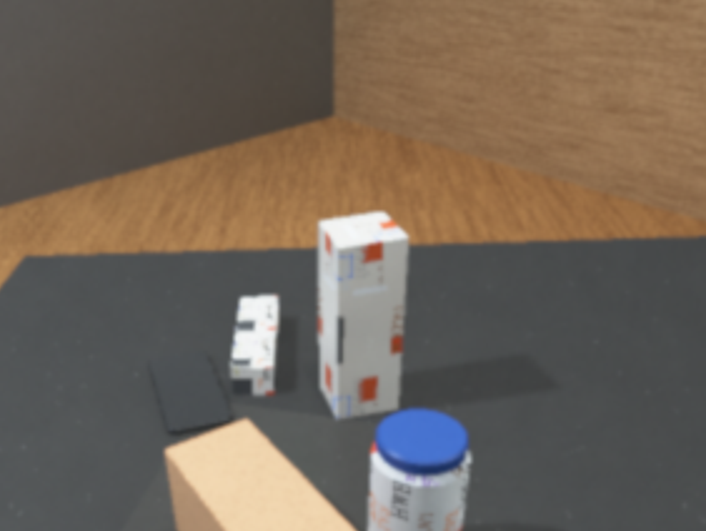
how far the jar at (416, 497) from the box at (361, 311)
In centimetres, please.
24.1

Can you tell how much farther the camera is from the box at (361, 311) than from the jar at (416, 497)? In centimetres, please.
20.3

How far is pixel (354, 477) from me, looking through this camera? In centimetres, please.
73.0

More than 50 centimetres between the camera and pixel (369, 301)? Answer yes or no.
yes

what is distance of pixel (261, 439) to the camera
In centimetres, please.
62.8

